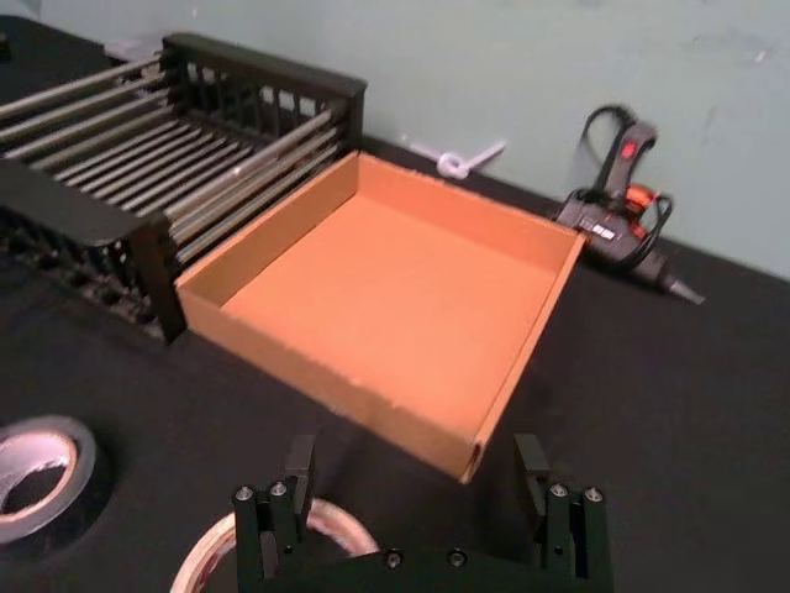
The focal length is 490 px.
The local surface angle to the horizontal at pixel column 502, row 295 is 1°.
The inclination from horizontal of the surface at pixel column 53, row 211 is 2°.
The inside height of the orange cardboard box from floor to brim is 1.5 in.
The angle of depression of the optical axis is 44°.
